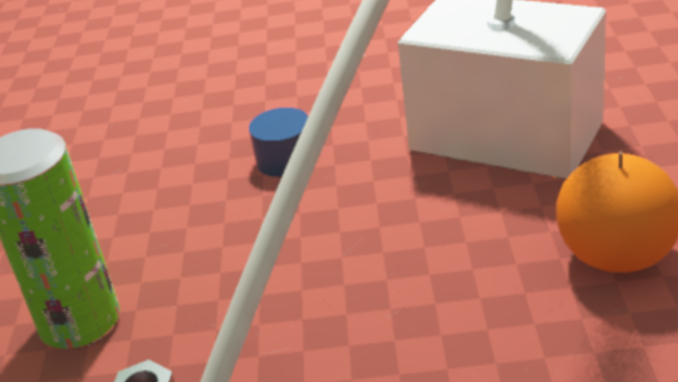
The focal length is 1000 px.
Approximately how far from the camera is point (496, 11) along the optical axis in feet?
2.230

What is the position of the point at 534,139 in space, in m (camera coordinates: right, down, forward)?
(0.132, -0.035, 0.683)

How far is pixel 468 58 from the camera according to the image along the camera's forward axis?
67.0cm

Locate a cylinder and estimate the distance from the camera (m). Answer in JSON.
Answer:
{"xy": [276, 138], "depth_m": 0.720}

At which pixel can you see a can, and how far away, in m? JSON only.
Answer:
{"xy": [48, 236], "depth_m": 0.560}

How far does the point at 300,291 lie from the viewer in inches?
24.88

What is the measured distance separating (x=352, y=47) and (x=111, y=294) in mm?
245

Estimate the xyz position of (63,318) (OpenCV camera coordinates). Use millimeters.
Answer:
(-166, 77, 594)

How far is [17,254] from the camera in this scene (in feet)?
1.861

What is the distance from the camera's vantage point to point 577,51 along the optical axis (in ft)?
2.121

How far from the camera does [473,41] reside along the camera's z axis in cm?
67.3

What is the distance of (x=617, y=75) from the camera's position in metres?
0.791

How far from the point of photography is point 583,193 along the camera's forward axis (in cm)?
58.3
